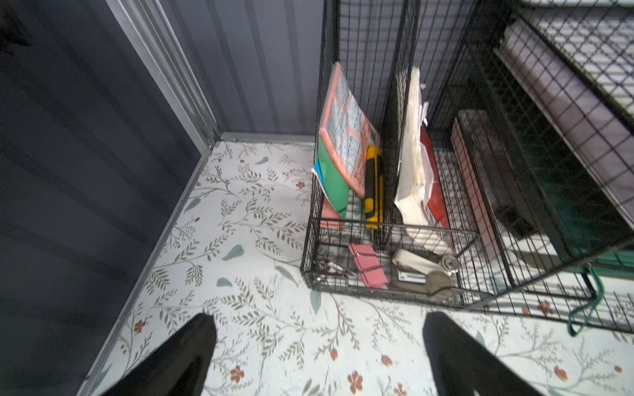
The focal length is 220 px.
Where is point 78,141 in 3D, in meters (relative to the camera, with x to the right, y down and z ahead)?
(-0.281, -0.062, 0.261)

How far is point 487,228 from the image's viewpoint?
0.278 metres

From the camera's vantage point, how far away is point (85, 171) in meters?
0.269

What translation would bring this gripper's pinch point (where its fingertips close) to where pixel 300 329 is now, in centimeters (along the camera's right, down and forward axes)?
(-1.9, 9.5, 16.7)

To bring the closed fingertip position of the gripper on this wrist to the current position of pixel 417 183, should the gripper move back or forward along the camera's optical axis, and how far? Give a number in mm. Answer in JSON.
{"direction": "forward", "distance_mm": 110}

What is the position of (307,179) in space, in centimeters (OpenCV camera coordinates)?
(-1.6, -2.9, 38.0)

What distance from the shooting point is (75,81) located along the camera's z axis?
0.835 ft

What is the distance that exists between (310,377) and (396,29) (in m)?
0.426

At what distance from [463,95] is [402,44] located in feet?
0.434

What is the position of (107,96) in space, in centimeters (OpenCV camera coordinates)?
(-27.3, -12.4, 29.0)

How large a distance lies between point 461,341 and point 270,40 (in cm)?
40.2

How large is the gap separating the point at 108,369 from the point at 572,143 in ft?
1.670

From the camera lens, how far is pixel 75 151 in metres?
0.259

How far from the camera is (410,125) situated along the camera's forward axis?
0.247m

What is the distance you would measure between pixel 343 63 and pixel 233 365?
413 millimetres

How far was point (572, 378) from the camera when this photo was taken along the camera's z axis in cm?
22.5

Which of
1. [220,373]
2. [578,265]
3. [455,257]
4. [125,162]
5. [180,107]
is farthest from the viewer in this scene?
[180,107]

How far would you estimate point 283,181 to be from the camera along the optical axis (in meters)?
0.382

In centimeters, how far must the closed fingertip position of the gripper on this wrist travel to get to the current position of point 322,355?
19.0

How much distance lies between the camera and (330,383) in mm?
234

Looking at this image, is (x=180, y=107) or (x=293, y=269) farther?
(x=180, y=107)

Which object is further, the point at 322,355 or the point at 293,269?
the point at 293,269

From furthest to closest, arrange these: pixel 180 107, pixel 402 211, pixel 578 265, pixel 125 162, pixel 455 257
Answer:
pixel 180 107
pixel 125 162
pixel 455 257
pixel 402 211
pixel 578 265

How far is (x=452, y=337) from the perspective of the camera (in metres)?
0.077

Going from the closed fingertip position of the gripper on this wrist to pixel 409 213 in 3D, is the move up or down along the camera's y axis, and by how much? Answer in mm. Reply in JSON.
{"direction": "up", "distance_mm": 36}

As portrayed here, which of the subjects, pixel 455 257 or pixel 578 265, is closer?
pixel 578 265

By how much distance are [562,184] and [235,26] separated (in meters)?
0.431
